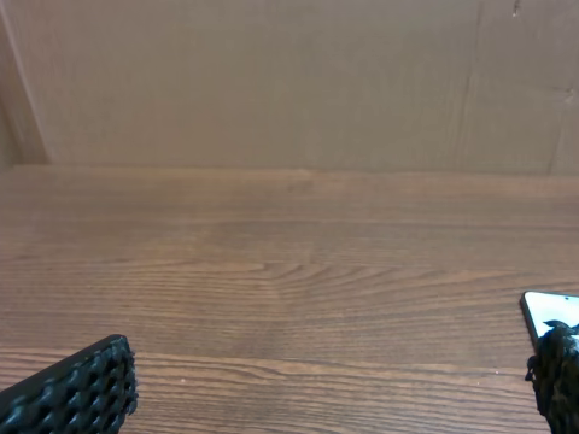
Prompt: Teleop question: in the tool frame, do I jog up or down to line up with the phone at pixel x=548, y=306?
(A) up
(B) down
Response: (B)

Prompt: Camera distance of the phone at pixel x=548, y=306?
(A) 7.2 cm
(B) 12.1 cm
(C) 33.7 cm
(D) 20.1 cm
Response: (C)

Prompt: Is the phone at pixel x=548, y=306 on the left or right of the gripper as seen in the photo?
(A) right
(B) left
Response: (A)

